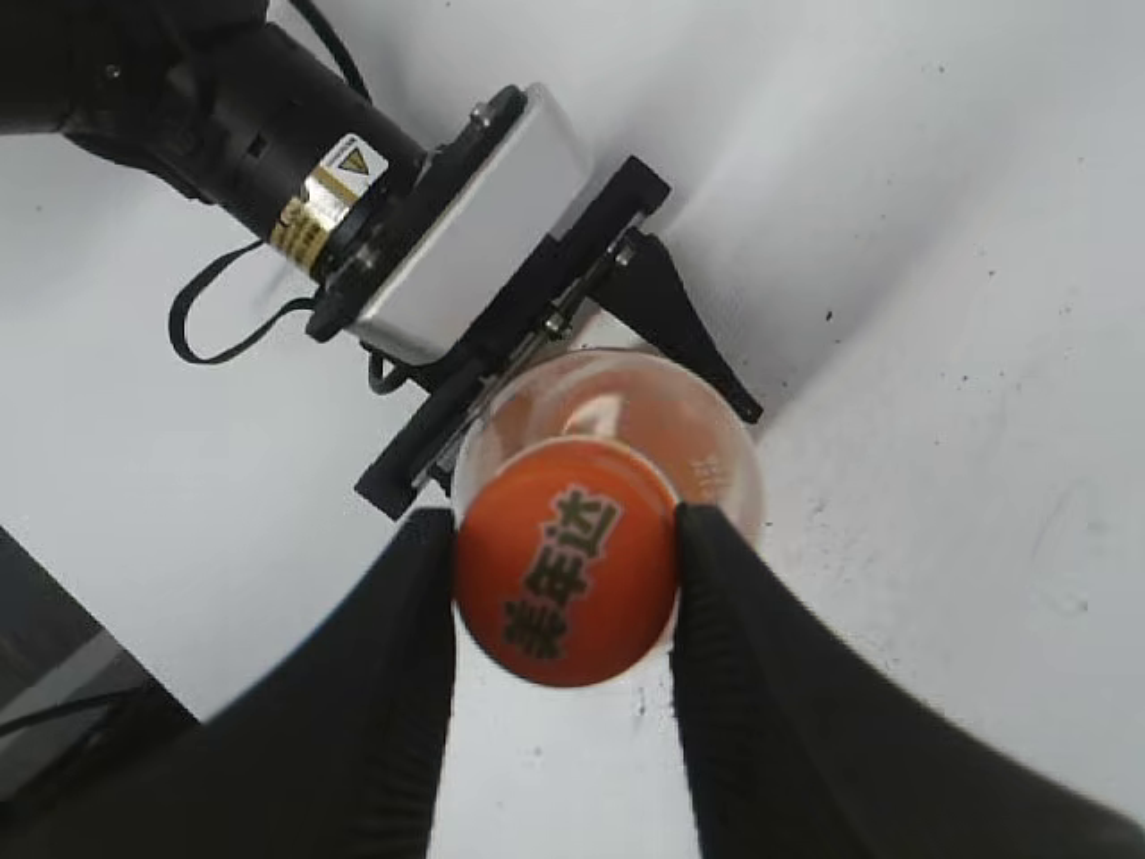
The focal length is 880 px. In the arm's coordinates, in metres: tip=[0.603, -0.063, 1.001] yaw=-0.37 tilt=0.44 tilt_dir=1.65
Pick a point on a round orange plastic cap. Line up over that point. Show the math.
Round orange plastic cap: pixel (568, 566)
Spot straight below the gripper: (567, 580)
Offset right in the image ≈ 0.003 m
Offset up in the image ≈ 0.006 m
Image right, in the arm's axes = (cos(yaw), sin(yaw)) = (cos(-0.37), sin(-0.37)) = (0.932, -0.362)
Image up, in the arm's axes = (-sin(yaw), cos(yaw)) = (0.362, 0.932)
Move = offset right × image right + offset up × image up = 0.003 × (0.932, -0.362) + 0.006 × (0.362, 0.932) = (0.005, 0.005) m
New position = tip + move = (0.603, -0.063) + (0.005, 0.005) = (0.608, -0.058) m
Distance to move = √(0.005² + 0.005²) = 0.007 m
Lined up before moving (within 0.02 m)? 0.007 < 0.02, so yes
